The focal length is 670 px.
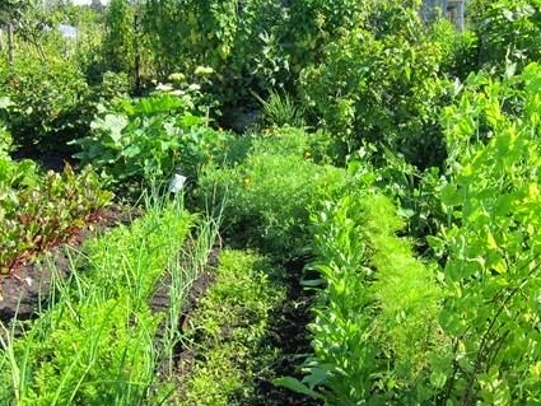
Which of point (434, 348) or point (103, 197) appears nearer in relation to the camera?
point (434, 348)

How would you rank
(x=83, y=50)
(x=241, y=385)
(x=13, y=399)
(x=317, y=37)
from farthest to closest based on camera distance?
(x=83, y=50)
(x=317, y=37)
(x=241, y=385)
(x=13, y=399)

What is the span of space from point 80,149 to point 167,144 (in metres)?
1.72

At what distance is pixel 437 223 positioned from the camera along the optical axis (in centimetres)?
378

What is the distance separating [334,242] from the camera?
3.13 meters

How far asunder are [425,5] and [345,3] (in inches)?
214

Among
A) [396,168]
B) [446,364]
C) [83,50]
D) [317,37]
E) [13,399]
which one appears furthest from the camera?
[83,50]

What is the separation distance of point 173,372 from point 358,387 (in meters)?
0.96

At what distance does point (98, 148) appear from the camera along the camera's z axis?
5880 mm

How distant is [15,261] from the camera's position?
3.76 metres

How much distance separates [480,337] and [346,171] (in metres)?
2.56

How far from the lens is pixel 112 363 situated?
95.4 inches

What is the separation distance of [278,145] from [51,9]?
12362 mm

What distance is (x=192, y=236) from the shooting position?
461 centimetres

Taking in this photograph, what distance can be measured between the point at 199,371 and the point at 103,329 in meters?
0.61

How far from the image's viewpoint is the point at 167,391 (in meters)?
2.28

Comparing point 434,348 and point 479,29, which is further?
point 479,29

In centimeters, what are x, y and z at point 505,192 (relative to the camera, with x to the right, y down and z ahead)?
(62, -3, 172)

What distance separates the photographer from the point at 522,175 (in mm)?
1848

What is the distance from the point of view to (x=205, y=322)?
129 inches

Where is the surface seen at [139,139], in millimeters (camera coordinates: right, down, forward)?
(-1104, -536, 5750)

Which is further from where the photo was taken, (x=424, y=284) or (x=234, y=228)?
(x=234, y=228)

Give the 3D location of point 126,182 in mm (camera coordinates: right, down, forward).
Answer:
(-1226, -172, 5806)
